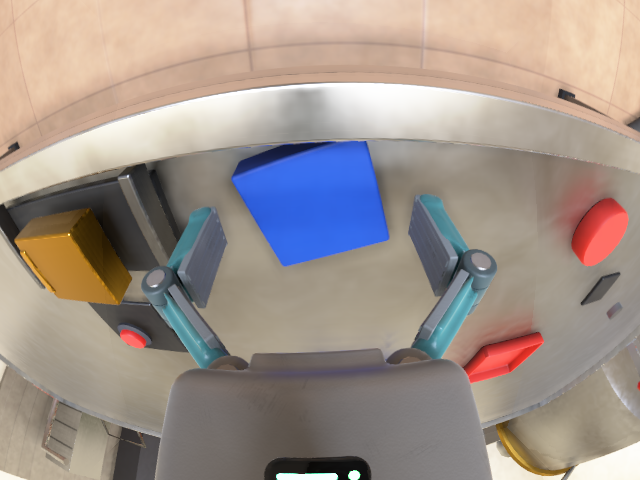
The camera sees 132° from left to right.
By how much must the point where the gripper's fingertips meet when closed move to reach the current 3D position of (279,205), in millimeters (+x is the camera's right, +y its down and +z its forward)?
(-18, -6, 0)

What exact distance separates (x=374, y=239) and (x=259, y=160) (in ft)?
0.25

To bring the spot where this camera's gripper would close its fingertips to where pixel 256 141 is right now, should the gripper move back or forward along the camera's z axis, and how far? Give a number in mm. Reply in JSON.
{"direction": "back", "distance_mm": 33}

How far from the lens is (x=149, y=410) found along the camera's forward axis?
2.029 feet

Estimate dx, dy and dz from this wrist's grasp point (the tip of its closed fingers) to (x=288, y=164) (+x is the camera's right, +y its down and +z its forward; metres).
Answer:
(-0.012, -0.023, -0.015)

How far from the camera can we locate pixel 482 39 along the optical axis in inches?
28.10

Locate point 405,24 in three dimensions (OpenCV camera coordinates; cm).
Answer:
(29.2, -73.5, 71.3)

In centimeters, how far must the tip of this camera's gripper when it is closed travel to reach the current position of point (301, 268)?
6.8

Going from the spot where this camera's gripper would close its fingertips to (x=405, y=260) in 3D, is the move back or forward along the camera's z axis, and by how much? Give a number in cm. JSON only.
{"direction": "forward", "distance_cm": 5.7}

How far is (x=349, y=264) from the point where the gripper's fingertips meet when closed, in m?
0.07

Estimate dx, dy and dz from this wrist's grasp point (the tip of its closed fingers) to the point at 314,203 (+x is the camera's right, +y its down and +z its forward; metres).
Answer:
(-0.001, -0.007, 0.000)

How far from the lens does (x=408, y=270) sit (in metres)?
0.20

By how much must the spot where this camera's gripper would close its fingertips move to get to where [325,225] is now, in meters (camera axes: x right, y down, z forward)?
(0.005, 0.003, 0.009)

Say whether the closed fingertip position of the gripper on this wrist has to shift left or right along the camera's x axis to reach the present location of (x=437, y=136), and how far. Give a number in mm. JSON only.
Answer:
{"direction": "right", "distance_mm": 51}

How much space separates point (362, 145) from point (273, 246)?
7.4 centimetres

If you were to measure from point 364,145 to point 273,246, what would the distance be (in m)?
0.07

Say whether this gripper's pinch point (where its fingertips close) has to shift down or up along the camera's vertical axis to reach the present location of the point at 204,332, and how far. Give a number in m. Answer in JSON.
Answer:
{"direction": "down", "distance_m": 0.039}

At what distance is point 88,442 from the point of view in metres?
2.53

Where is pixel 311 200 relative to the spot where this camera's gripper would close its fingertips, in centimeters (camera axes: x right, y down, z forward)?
(-0.2, -0.9, -0.1)

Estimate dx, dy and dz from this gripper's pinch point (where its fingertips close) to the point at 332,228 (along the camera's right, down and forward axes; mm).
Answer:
(9, 5, 11)
